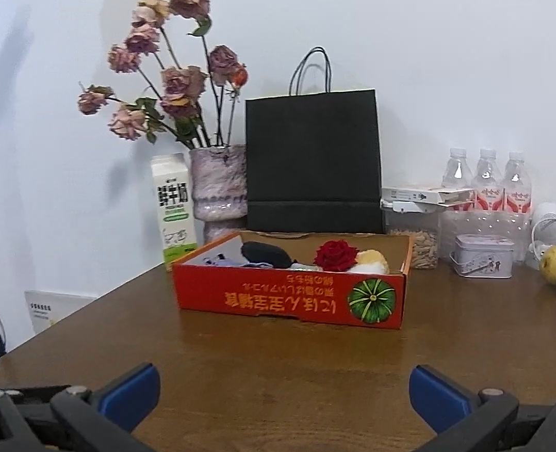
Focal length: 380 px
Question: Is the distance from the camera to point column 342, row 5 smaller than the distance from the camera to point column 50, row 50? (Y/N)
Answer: Y

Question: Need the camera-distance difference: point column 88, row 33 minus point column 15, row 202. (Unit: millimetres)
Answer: -212mm

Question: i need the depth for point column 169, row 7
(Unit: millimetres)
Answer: 522mm

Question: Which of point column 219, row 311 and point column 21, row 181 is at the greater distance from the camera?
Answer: Point column 21, row 181

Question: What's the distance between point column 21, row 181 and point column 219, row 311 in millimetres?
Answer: 1020mm

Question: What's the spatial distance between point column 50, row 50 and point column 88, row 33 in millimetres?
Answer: 177mm

